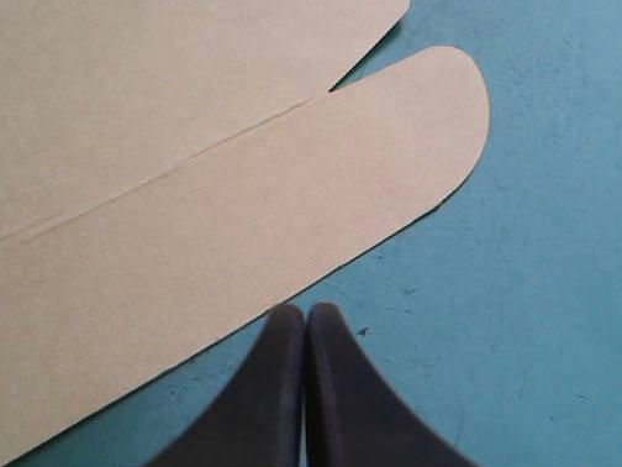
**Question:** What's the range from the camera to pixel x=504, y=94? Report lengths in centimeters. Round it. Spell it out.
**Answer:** Thirty-nine centimetres.

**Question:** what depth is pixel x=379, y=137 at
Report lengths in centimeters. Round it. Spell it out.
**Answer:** Thirty-six centimetres.

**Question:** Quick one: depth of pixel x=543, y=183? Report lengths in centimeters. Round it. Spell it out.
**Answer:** Thirty-five centimetres.

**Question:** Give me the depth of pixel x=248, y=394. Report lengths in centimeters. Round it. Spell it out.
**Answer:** Nine centimetres.

